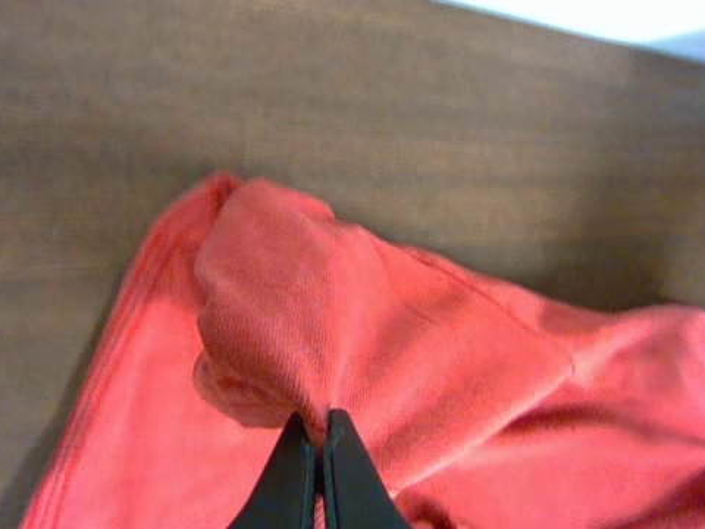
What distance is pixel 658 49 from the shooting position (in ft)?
1.32

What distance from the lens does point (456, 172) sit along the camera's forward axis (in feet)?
0.91

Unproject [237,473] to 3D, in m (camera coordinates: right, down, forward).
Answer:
(-0.048, 0.086, 0.194)

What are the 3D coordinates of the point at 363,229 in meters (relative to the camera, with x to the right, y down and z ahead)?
(0.005, -0.016, 0.229)

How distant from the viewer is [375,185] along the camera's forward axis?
24.8cm

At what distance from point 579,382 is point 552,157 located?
0.14 m

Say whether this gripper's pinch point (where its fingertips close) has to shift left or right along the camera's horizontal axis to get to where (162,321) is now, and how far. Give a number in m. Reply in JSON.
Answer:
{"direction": "left", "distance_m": 0.069}

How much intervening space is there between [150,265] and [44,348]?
4.8 centimetres

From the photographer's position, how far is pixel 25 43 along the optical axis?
0.17m

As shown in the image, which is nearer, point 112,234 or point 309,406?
point 309,406

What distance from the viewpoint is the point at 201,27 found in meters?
0.21

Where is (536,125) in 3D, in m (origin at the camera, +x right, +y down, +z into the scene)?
(0.119, -0.090, 0.316)

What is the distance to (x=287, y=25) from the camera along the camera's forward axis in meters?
0.23

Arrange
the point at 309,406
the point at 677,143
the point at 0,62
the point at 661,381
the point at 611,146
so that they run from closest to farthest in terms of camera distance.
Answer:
the point at 309,406 → the point at 0,62 → the point at 661,381 → the point at 611,146 → the point at 677,143

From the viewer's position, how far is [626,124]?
1.205ft

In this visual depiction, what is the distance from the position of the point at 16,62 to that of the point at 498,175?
0.25 metres

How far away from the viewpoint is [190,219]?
194mm

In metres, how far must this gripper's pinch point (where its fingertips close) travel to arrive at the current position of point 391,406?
0.12

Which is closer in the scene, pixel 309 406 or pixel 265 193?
pixel 309 406

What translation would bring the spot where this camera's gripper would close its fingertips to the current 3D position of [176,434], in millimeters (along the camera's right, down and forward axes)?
(-63, 33, 89)

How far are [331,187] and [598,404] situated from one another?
21.5 cm

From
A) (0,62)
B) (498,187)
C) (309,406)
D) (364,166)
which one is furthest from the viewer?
(498,187)

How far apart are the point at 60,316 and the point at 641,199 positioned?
0.38m

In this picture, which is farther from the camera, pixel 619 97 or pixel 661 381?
pixel 619 97

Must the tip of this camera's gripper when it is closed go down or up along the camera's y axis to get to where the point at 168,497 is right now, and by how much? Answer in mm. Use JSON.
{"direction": "down", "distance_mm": 56}

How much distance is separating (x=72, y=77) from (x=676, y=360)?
382mm

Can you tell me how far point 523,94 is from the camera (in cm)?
31.3
